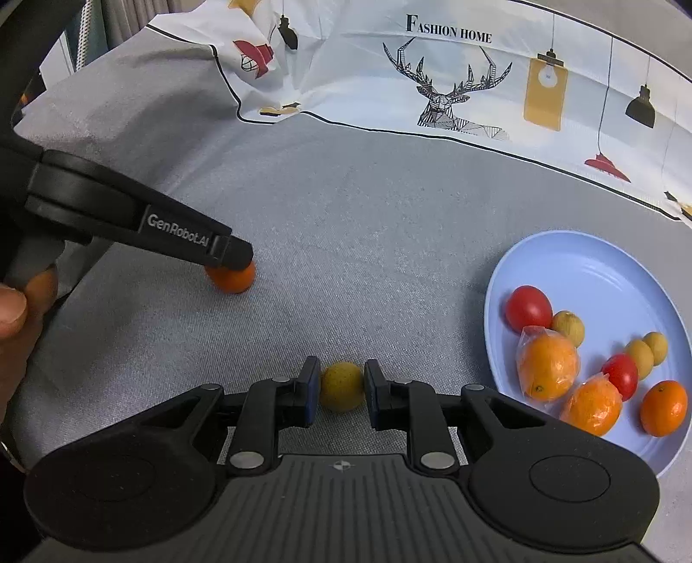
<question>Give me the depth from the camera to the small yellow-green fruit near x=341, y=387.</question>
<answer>About 13.5 cm.</answer>
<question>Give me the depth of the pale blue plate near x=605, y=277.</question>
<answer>About 20.6 cm.</answer>
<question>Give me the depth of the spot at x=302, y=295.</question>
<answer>About 22.5 cm.</answer>
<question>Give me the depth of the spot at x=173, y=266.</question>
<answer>About 24.9 cm.</answer>
